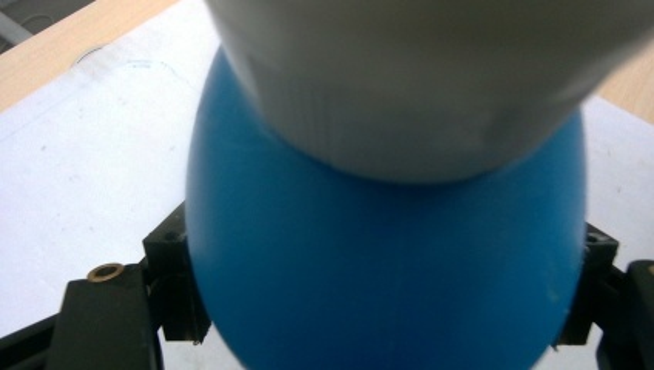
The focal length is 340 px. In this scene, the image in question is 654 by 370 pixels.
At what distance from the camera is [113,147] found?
234 millimetres

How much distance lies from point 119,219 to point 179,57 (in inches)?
5.46

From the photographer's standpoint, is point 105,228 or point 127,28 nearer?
point 105,228

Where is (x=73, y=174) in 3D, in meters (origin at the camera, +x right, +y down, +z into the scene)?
(-0.172, -0.007, 0.225)

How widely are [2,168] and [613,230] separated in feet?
1.322

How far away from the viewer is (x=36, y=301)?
19.1 cm

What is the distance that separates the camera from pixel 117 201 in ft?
0.712

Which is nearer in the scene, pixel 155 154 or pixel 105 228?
pixel 105 228

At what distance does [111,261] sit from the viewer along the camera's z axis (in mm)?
200

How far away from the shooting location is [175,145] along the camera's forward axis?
0.770 feet

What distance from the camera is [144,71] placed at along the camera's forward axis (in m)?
0.264

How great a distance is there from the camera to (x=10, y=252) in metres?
0.203

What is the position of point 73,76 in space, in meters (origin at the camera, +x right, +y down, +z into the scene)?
(-0.201, -0.086, 0.262)

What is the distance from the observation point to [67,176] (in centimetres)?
22.5

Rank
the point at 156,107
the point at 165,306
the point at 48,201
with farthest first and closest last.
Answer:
the point at 156,107 > the point at 48,201 > the point at 165,306

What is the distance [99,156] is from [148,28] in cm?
12.6

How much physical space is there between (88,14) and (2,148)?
0.167 meters
